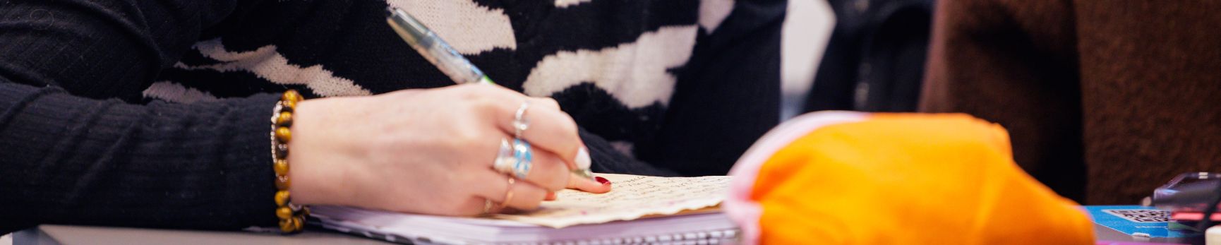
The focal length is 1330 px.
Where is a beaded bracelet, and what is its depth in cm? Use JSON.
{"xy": [281, 164], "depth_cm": 62.3}
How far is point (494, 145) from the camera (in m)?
0.60
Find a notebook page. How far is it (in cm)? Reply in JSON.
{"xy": [627, 200], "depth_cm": 63.7}
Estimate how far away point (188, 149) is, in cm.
63.7
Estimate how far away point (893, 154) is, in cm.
51.5
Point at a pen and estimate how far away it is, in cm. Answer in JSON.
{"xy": [442, 56], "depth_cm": 66.0}
